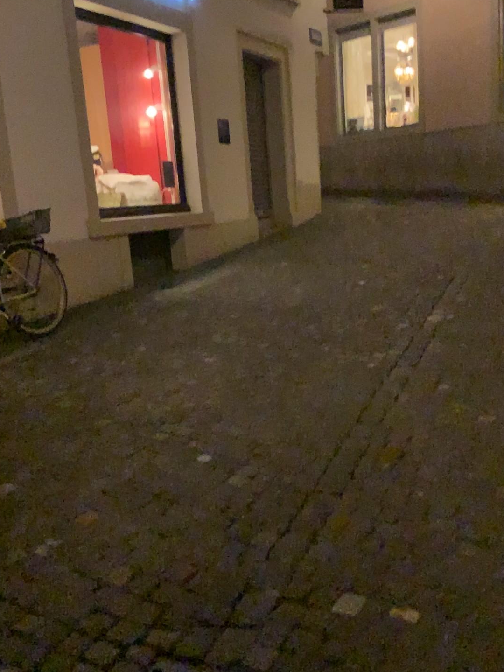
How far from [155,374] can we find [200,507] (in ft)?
5.76

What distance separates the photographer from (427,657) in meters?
1.98

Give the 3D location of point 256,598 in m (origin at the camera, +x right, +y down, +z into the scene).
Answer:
(0.01, 0.85, 2.39)

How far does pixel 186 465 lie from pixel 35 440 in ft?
2.85

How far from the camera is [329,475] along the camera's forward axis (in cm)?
321

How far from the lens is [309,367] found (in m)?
4.65

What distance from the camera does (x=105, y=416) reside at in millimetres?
4043

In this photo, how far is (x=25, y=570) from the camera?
8.68 feet

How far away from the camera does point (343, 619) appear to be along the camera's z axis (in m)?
2.21

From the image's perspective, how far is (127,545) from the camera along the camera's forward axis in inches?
109

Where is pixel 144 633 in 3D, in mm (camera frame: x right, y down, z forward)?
(-331, 915, 2271)

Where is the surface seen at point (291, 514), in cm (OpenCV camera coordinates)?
(16, 71, 292)

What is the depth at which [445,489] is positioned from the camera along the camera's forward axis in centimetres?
291

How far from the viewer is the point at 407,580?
2.35 m
